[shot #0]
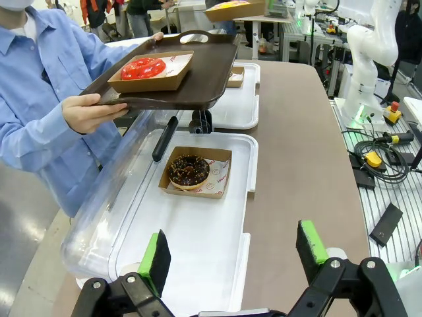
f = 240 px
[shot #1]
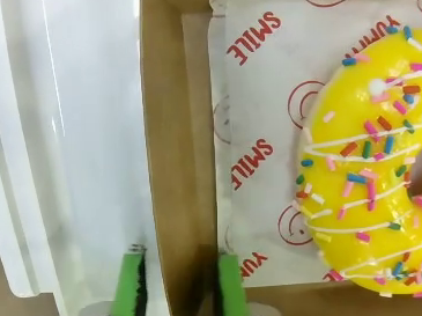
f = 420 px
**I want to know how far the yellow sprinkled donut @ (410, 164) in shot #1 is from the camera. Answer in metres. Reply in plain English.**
0.120 metres.

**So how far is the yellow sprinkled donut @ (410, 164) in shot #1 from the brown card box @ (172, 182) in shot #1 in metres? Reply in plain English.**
Just about 0.075 metres.

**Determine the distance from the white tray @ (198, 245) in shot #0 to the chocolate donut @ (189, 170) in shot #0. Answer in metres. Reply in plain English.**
Just about 0.181 metres.

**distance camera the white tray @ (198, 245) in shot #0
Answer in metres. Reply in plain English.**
Estimated at 0.425 metres.

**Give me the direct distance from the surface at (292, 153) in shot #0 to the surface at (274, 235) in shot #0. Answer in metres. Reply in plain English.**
It's about 0.275 metres.

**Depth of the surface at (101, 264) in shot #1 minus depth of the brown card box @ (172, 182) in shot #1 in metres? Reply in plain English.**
It's 0.029 metres deeper.

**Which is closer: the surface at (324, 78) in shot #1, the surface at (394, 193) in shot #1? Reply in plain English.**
The surface at (394, 193) in shot #1 is in front.

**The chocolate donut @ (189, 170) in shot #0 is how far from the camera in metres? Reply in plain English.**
Approximately 0.543 metres.

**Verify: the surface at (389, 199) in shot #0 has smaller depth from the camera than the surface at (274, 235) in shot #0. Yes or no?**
No.

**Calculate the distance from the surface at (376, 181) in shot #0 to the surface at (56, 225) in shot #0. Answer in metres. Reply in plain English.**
Somewhere around 1.894 metres.

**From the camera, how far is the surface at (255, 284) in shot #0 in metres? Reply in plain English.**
Somewhere near 0.383 metres.

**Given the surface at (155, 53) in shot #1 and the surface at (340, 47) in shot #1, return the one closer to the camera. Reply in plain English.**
Pretty sure it's the surface at (155, 53) in shot #1.

